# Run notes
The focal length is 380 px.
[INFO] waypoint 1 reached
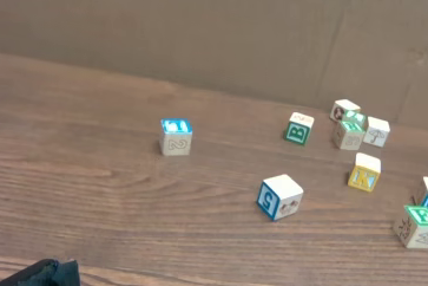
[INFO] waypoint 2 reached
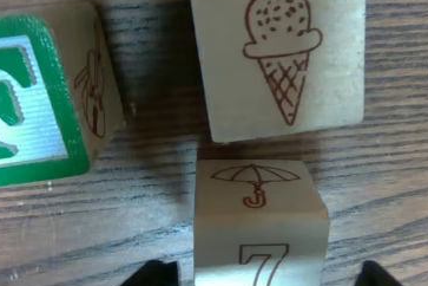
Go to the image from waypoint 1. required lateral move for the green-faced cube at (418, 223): right
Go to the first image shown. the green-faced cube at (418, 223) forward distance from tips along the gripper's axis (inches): 9.1
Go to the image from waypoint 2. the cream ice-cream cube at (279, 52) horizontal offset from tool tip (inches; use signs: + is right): 0.2
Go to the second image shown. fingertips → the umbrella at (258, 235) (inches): 0.7
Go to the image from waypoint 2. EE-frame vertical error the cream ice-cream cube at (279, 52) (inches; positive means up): 2.3
